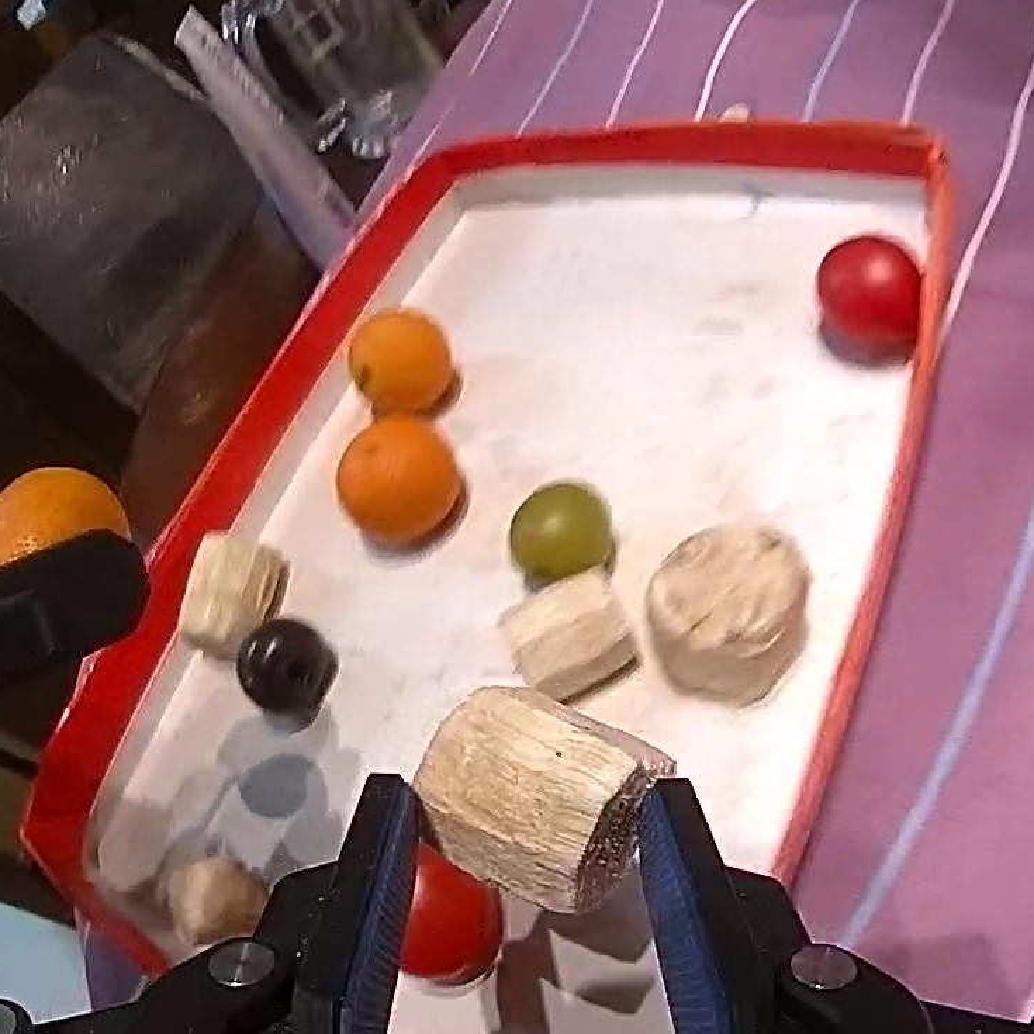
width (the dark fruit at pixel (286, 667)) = 2.7 cm
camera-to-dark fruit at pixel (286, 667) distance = 22.5 cm
